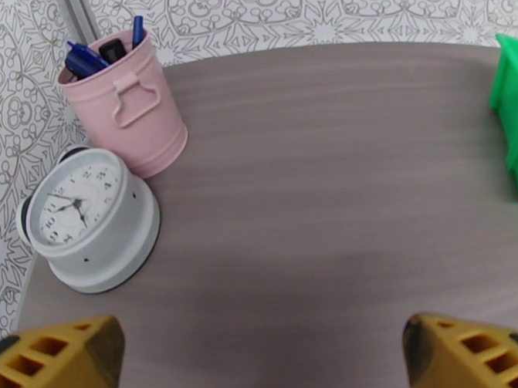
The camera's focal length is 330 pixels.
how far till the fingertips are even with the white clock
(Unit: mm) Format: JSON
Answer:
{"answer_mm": 119}
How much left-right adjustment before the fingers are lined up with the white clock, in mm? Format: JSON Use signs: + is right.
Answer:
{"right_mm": -124}
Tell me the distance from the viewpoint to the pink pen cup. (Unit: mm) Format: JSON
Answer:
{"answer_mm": 240}
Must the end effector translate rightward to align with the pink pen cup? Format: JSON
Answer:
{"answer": false}
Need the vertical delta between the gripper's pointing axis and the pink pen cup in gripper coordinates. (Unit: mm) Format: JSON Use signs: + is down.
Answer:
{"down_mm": -27}
